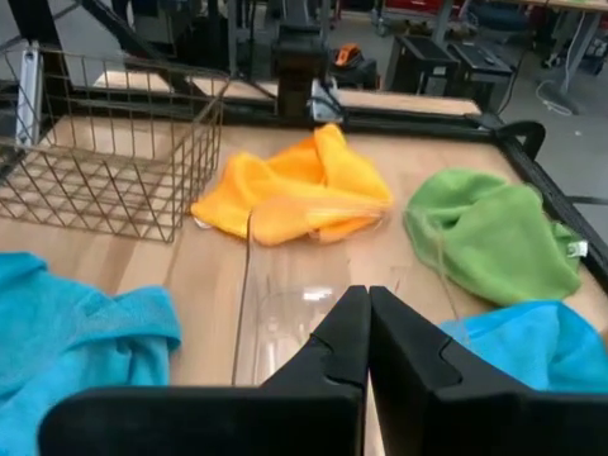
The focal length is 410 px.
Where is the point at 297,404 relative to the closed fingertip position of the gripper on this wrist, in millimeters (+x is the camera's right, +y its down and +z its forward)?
(-19, -4, -73)

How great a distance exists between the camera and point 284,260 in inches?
17.90

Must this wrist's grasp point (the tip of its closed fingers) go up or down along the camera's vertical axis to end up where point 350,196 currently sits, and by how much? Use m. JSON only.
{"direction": "up", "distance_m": 0.057}

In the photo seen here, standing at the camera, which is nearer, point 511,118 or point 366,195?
point 366,195

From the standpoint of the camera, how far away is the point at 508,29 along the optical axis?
340.9 cm

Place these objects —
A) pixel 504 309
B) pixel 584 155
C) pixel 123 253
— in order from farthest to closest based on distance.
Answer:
pixel 584 155
pixel 123 253
pixel 504 309

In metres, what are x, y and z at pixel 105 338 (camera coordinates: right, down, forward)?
(-0.147, 0.082, 0.315)

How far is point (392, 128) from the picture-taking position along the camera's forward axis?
2.244 ft

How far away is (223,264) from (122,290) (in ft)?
0.326

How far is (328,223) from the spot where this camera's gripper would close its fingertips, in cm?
36.8

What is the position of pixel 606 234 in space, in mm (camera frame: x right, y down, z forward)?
(1478, 34, 1899)

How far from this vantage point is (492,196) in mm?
449

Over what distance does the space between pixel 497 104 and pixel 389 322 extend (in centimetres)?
241.5

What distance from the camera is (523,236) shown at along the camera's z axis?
0.432 metres

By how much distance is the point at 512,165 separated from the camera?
2.119 feet

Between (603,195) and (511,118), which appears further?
(511,118)

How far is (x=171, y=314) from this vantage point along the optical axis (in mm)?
358

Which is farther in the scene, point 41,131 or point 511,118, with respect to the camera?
point 511,118

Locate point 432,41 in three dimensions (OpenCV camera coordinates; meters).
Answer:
(0.738, -1.070, 2.306)

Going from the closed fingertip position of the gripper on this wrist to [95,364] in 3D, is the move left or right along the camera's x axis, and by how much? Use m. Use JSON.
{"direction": "left", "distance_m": 0.170}

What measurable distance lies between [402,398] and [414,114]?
715 millimetres

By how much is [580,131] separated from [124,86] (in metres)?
3.064

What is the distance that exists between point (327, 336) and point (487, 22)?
4031 mm

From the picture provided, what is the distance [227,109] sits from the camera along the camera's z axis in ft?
2.216

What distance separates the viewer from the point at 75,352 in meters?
0.304

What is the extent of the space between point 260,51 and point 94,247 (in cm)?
291.6

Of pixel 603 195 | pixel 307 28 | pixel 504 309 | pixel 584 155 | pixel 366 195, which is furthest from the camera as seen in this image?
pixel 584 155
